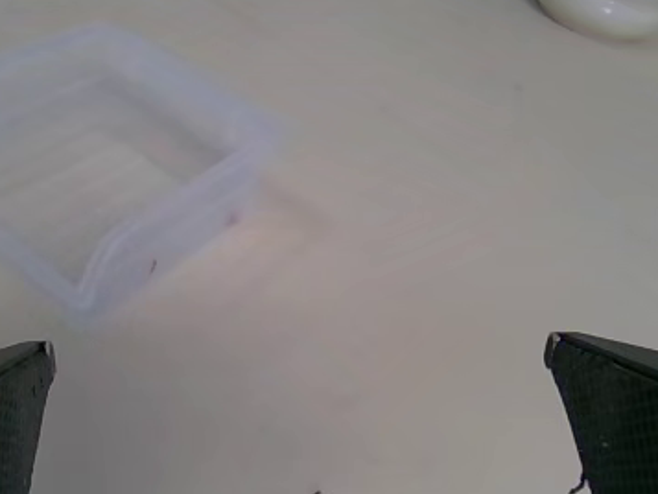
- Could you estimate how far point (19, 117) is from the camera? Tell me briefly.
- I'd estimate 312 millimeters.
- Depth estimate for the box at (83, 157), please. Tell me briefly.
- Around 305 millimeters.
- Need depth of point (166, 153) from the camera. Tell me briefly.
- Around 322 millimeters.
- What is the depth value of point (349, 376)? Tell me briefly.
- The camera is 258 millimeters from point (349, 376).
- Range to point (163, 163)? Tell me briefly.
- 317 millimeters.
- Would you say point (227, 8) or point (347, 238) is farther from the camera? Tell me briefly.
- The more distant is point (227, 8).
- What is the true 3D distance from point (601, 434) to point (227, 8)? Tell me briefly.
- That's roughly 393 millimeters.
